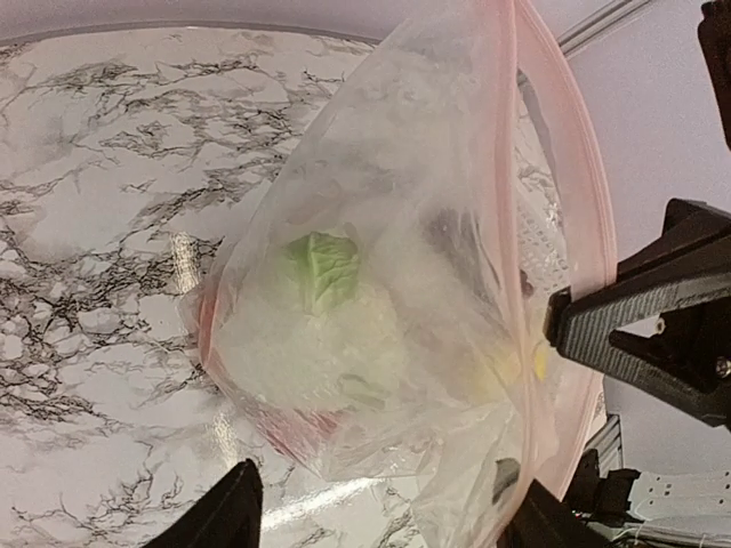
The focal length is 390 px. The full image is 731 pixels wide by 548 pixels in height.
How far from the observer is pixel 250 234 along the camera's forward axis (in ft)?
1.164

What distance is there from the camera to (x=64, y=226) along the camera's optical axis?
0.270 meters

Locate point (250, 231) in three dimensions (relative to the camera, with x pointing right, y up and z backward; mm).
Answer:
(-117, 48, -357)

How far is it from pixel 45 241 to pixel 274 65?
322 millimetres

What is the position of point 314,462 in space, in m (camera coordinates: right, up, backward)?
(-0.056, -0.176, -0.344)

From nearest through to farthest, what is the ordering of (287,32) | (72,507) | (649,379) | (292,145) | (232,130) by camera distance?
(649,379), (72,507), (232,130), (292,145), (287,32)

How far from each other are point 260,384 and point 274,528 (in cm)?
14.6

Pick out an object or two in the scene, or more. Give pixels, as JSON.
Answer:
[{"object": "cauliflower", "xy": [308, 331]}]

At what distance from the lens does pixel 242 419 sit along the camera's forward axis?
1.057 feet

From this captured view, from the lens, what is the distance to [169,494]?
27.3cm

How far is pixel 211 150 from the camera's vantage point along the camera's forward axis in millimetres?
354

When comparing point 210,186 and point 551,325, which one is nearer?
point 551,325

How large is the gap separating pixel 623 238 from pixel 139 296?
0.725m

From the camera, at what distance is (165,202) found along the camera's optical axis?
12.70 inches

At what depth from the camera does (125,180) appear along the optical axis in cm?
30.5

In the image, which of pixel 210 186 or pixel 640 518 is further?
pixel 640 518

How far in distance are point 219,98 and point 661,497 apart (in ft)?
2.397

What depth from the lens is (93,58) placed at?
0.297 meters
